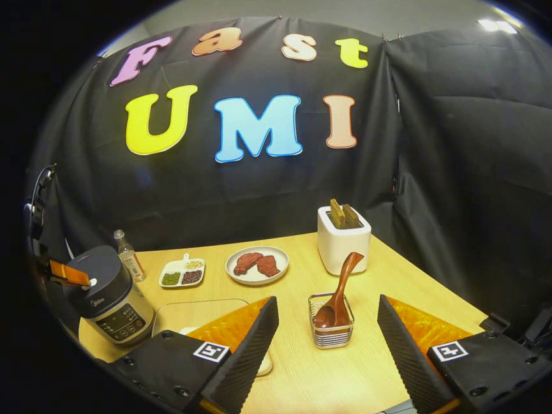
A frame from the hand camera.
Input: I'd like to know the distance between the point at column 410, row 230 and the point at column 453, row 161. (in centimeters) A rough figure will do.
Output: approx. 47 centimeters
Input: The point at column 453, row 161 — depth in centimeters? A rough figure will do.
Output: approx. 61 centimeters
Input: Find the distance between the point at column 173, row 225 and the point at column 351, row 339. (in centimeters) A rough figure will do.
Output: approx. 82 centimeters
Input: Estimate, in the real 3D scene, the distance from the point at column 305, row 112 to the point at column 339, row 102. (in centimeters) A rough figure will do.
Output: approx. 20 centimeters
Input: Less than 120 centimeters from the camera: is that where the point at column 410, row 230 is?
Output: yes
